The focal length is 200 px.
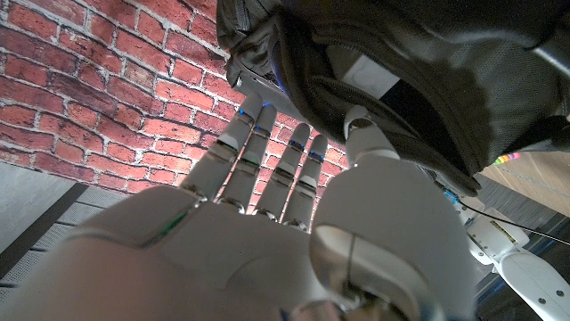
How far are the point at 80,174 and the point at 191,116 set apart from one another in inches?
17.95

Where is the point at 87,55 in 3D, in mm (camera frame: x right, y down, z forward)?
(-639, -328, 629)

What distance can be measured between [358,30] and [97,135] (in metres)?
0.917

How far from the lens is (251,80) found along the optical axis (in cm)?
35.5

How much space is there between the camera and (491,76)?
13.1cm

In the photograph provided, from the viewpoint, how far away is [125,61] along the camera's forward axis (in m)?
0.632

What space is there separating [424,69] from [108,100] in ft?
2.940

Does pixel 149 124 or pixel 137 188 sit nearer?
pixel 149 124

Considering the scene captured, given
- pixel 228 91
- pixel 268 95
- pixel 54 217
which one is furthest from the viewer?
pixel 54 217

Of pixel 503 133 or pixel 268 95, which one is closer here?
pixel 503 133

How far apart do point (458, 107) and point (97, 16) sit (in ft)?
3.035

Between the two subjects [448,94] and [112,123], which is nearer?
[448,94]

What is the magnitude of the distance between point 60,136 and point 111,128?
177mm

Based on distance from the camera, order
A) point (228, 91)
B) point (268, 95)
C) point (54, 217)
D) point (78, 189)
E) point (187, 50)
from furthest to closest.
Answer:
point (78, 189), point (54, 217), point (228, 91), point (187, 50), point (268, 95)

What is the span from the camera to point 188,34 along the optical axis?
2.026 ft

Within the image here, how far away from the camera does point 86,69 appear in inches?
25.14

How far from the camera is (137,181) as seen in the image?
2.657ft

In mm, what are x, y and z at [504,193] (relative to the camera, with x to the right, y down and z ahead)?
(1599, 174, 1467)

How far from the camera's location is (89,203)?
1.490 m

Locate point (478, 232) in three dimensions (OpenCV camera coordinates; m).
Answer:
(0.379, 0.119, 0.395)

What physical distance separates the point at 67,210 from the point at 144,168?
1134mm

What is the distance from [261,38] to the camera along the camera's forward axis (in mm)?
218

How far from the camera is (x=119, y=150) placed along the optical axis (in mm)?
723
